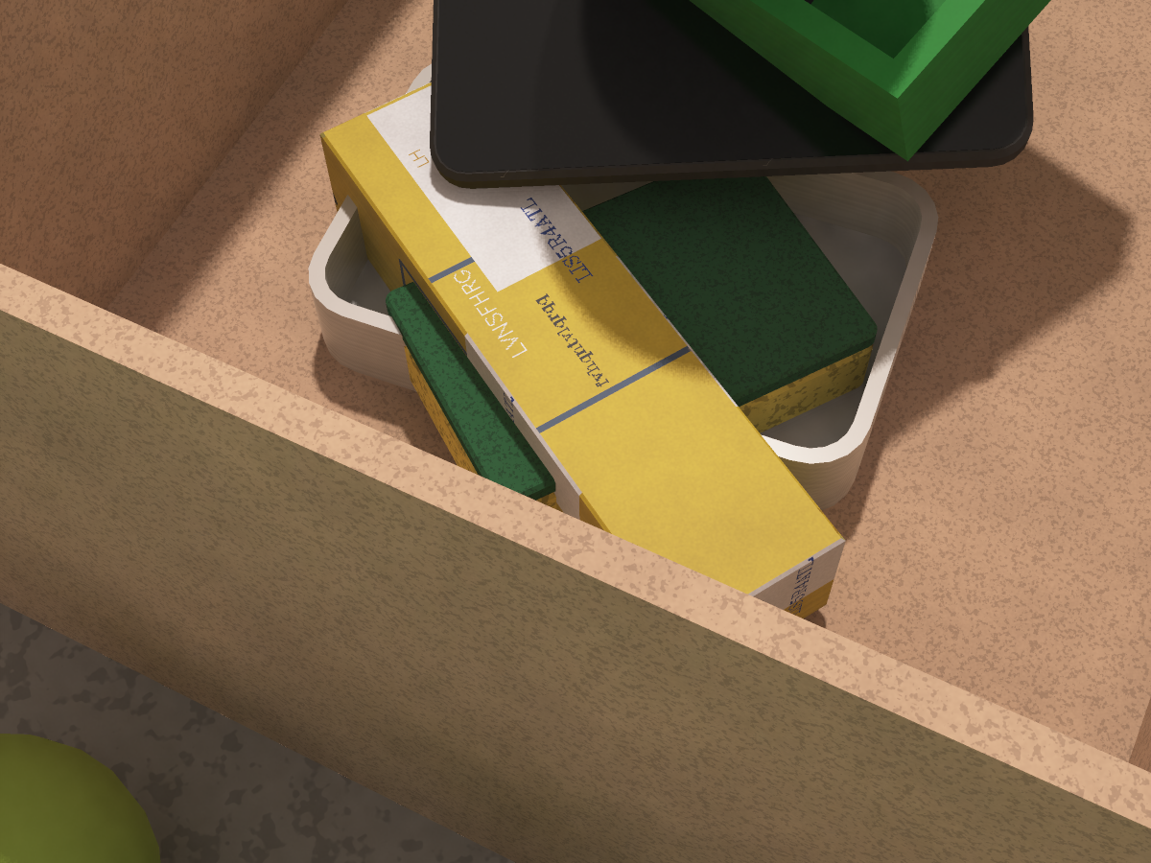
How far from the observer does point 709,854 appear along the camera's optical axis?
0.946 ft

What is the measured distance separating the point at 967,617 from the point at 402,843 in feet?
0.476

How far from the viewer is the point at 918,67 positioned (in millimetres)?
354

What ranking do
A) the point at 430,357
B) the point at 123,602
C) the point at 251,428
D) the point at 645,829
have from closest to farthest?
the point at 251,428, the point at 645,829, the point at 123,602, the point at 430,357

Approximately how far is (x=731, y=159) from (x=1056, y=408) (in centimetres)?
11.0

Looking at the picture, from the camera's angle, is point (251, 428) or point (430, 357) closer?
point (251, 428)

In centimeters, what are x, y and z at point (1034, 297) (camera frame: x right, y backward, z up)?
(12.5, -43.7, 3.6)

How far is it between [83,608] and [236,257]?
12.4 cm

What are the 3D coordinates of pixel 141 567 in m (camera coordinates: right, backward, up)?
(-0.084, -0.311, -0.026)

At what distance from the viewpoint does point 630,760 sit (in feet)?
0.874

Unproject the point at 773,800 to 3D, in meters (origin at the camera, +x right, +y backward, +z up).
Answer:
(0.031, -0.249, -0.057)

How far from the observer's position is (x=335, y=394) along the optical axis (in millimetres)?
423

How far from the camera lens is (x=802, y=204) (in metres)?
0.444

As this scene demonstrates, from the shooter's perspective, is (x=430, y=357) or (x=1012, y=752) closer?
(x=1012, y=752)

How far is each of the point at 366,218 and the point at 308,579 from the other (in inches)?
6.67

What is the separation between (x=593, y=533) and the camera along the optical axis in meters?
0.215

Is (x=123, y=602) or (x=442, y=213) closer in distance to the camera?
(x=123, y=602)

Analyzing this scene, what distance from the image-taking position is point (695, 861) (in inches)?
11.64

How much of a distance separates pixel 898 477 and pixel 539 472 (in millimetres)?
96

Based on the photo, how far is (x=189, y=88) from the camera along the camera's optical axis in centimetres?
43.3

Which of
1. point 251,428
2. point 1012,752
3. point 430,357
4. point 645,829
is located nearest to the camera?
point 1012,752

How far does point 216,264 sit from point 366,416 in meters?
0.067

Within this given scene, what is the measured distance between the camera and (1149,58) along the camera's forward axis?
1.575ft
